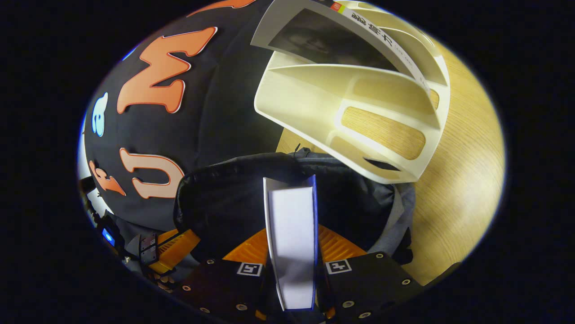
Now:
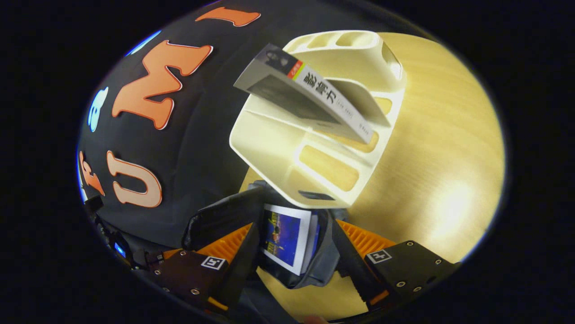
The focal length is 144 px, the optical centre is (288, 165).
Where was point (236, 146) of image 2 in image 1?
[265, 110]
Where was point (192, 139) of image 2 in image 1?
[211, 117]
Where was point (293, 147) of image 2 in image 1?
[332, 110]
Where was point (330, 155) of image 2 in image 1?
[381, 116]
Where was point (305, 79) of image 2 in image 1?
[353, 16]
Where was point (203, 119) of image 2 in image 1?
[221, 94]
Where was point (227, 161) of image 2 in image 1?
[255, 135]
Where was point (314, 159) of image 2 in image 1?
[362, 122]
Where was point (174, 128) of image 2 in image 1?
[189, 108]
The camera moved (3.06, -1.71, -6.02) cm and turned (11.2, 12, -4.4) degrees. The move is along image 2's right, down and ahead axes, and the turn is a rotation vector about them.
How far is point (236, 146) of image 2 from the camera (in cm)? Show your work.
Same point in image 1: (265, 110)
Lens distortion: too large to triangulate
Estimated depth: about 28.4 cm
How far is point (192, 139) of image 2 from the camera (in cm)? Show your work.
Same point in image 1: (211, 117)
Lens distortion: too large to triangulate
Estimated depth: about 40.6 cm
